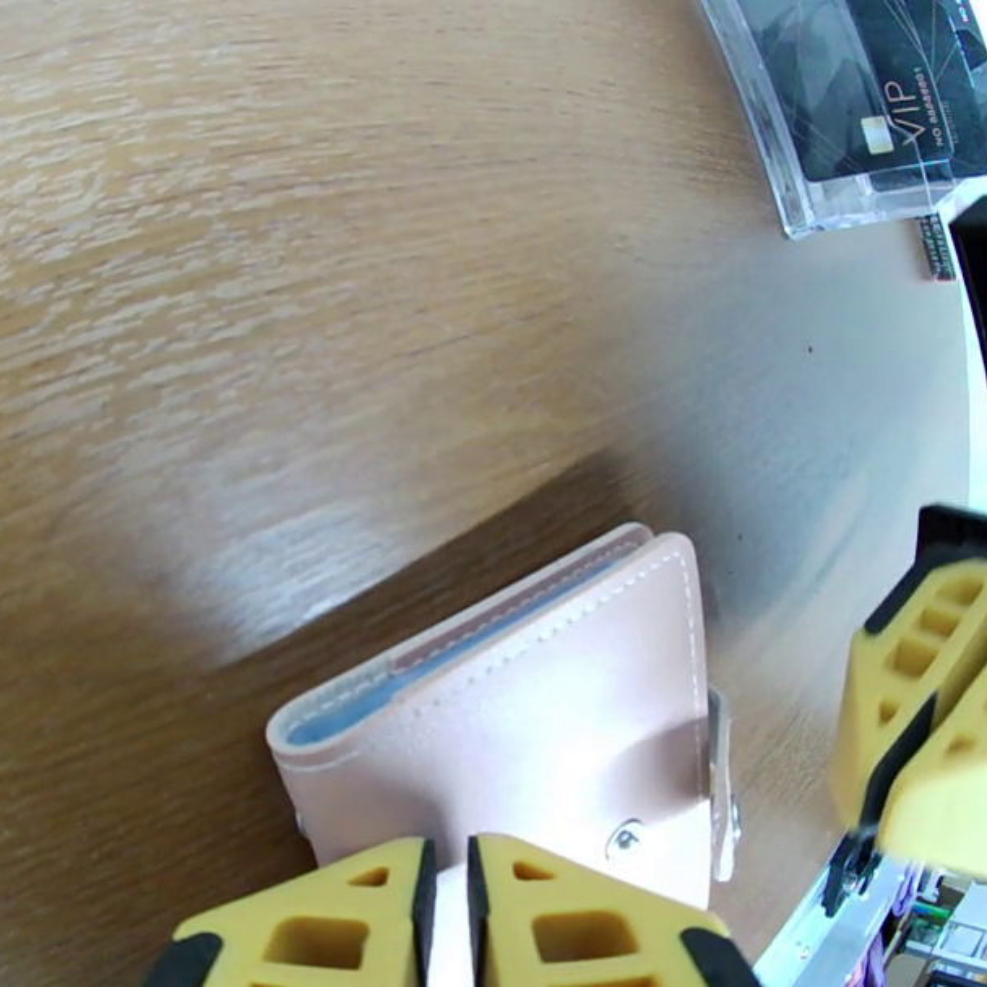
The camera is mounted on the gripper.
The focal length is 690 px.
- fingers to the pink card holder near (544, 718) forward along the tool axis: 1.4 centimeters
